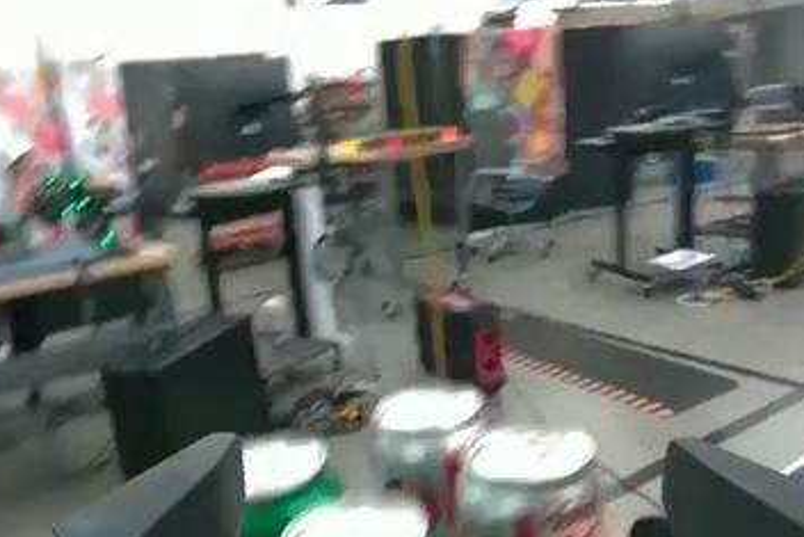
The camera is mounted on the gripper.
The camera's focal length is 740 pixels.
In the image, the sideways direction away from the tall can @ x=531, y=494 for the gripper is left.
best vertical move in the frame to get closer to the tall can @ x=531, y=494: down
